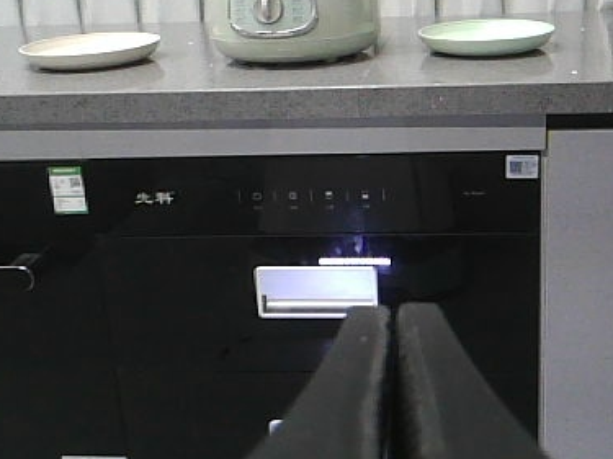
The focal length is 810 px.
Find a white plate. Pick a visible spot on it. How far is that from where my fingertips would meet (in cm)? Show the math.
Where the fingertips would meet: pixel (396, 364), depth: about 12.0 cm
White plate: pixel (478, 41), depth: about 108.6 cm
Ahead = object depth - fingertip depth = 108.6 - 12.0 = 96.6 cm
Right of the fingertips: about 11.0 cm
Down from the fingertips: about -19.2 cm
Straight-line distance = sqrt(ahead^2 + right^2 + down^2) = sqrt(96.6^2 + 11.0^2 + (-19.2)^2) = 99.1 cm
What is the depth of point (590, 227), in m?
1.016
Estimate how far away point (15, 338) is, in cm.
113.6
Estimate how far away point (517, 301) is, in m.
1.061
